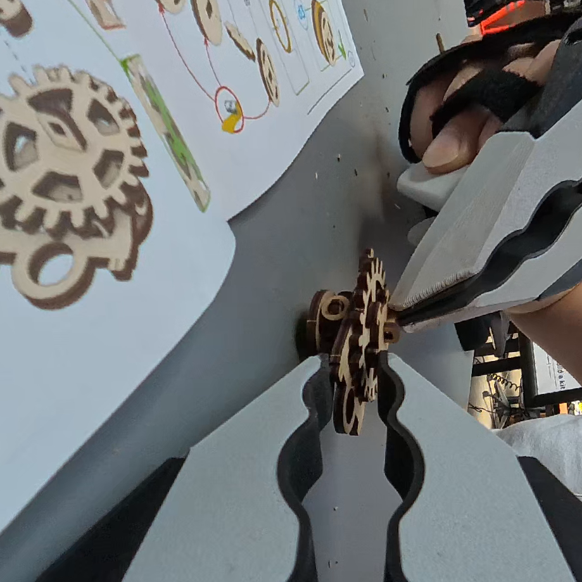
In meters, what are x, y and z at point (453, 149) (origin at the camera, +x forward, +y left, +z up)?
(0.189, -0.059, 0.048)

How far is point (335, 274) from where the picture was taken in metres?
0.20

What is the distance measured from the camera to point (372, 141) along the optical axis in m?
0.26

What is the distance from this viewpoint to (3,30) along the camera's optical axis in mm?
76

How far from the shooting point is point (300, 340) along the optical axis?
6.37 inches

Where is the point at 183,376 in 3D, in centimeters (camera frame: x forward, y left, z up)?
(11.2, 2.2, -1.9)

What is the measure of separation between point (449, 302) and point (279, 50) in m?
0.09

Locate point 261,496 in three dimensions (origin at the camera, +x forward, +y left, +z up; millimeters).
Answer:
(82, 5, -35)

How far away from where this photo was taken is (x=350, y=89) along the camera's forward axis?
24.4 centimetres

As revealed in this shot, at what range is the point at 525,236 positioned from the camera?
0.18 m

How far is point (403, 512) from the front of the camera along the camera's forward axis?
7.6 cm

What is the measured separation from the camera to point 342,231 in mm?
208

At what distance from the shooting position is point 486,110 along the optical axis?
0.625 feet
